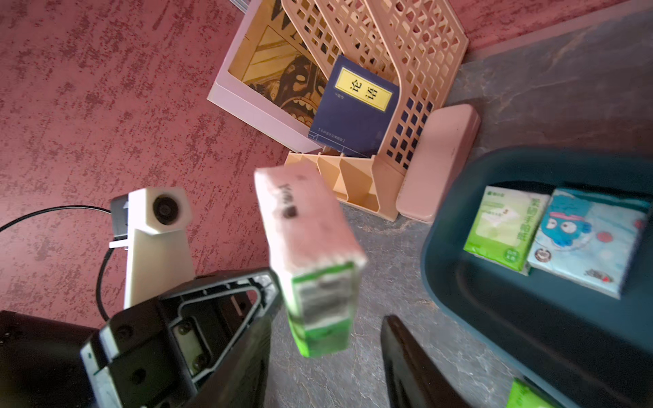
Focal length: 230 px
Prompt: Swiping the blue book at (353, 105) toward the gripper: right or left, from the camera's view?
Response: Left

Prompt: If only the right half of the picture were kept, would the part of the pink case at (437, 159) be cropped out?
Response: No

